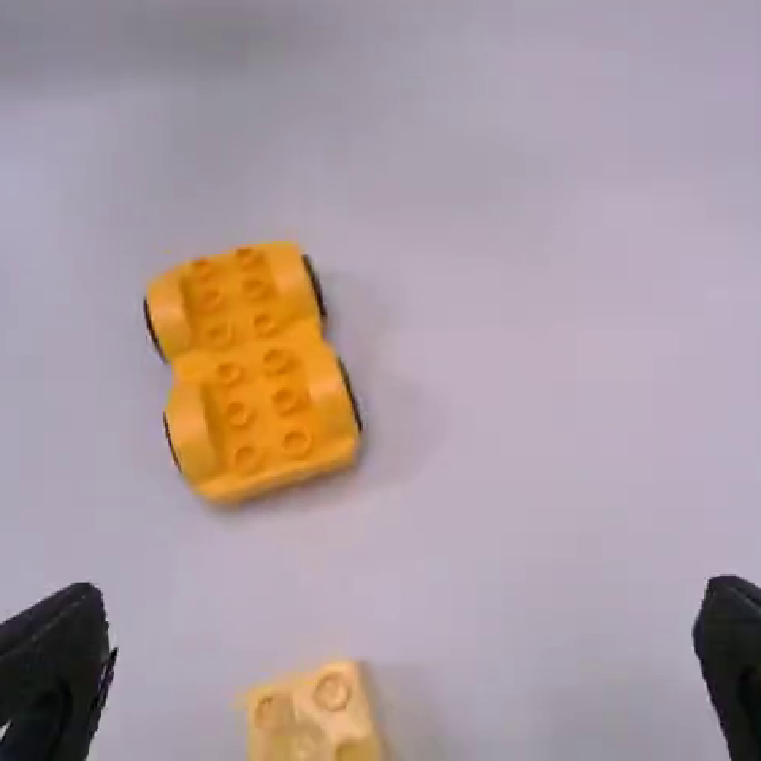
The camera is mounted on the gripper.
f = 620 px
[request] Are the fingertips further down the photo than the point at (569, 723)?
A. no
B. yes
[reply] A
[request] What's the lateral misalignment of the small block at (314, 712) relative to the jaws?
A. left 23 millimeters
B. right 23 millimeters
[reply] A
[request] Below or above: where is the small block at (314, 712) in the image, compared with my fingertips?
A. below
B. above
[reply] A
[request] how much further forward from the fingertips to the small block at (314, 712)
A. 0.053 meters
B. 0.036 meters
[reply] B
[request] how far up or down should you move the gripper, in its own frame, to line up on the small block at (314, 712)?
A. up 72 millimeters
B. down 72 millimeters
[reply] B
